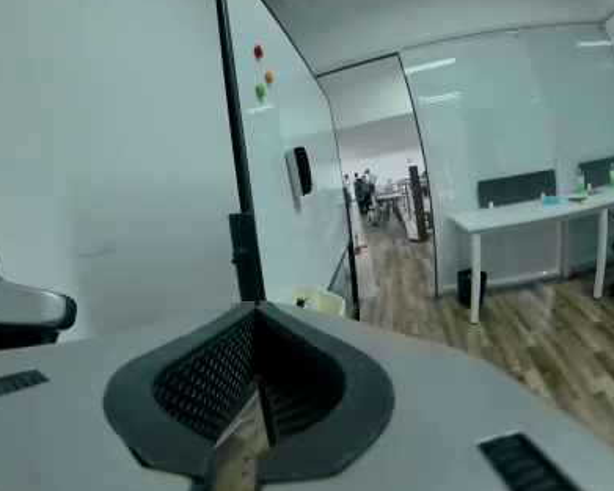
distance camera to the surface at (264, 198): 43.2 centimetres
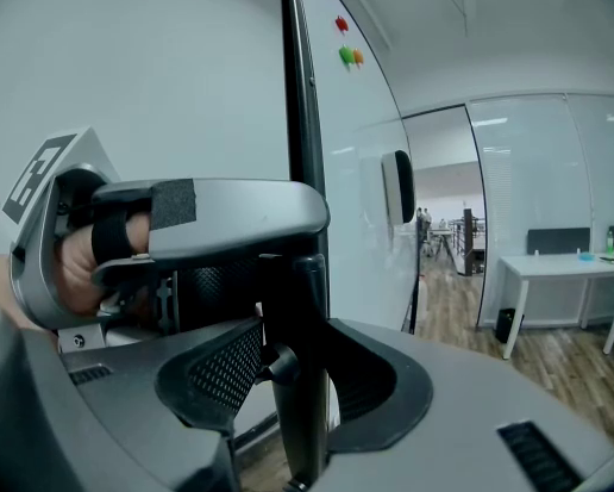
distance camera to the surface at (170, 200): 4.6 centimetres
